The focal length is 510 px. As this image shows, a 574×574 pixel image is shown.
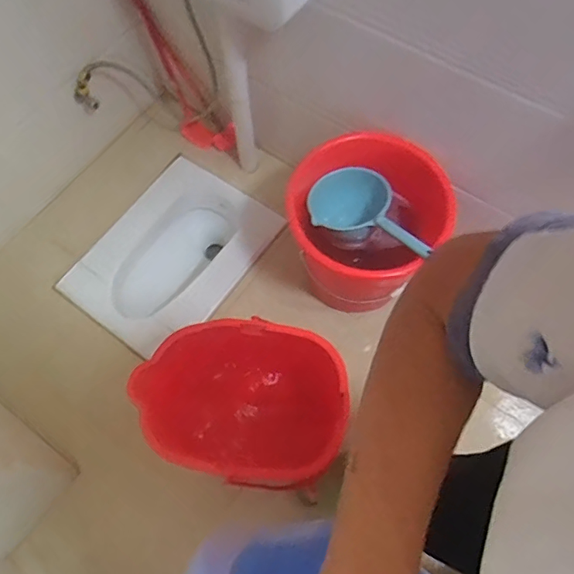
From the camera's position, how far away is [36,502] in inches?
44.90

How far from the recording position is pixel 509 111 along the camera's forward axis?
0.979m

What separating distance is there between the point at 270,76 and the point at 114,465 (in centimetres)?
103.4

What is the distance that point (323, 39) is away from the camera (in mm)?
1120

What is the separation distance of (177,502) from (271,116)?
102.9 centimetres

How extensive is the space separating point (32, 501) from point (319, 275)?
810 millimetres

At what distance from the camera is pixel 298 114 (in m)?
1.369

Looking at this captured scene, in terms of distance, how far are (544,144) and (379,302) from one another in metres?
0.489

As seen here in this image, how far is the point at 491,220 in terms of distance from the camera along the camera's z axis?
1223 mm

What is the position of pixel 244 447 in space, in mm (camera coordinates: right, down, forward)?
(-97, 364, 1168)

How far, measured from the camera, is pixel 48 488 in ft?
3.820

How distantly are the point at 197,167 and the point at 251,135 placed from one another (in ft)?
0.661

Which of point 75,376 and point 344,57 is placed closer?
point 344,57

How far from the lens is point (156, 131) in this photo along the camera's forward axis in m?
1.606

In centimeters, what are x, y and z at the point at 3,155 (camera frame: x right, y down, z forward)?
(-76.8, -35.7, 139.4)

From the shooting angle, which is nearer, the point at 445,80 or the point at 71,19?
the point at 445,80

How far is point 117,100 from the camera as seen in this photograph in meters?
1.529

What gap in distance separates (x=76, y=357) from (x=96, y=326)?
0.094 metres

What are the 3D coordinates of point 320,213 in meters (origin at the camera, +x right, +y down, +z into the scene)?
(0.081, -0.177, 1.233)

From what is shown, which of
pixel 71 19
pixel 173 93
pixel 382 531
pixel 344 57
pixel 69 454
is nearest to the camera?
pixel 382 531

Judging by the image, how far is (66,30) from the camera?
4.555 ft

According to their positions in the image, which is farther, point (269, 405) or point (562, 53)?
point (269, 405)

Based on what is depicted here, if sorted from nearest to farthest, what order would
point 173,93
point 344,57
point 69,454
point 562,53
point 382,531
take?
point 382,531
point 562,53
point 344,57
point 69,454
point 173,93
